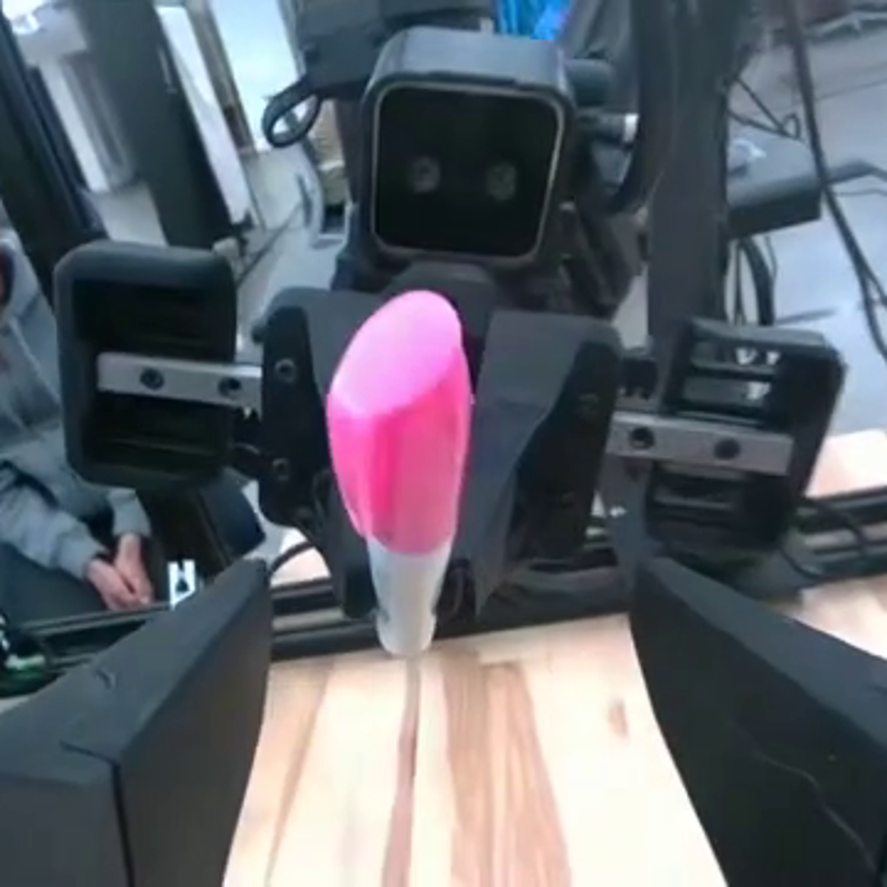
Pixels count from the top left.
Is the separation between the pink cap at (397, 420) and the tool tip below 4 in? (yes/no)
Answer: Yes.
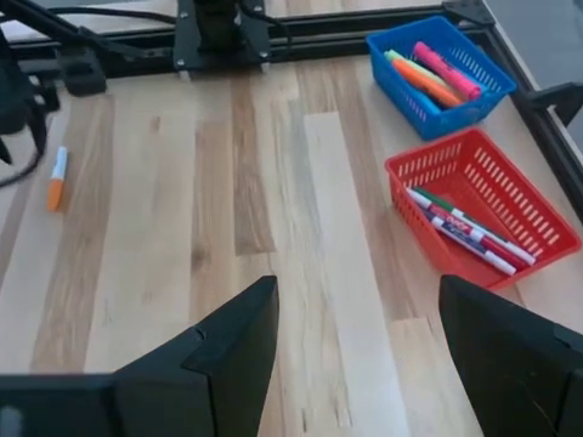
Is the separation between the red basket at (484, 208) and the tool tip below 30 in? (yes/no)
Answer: Yes.
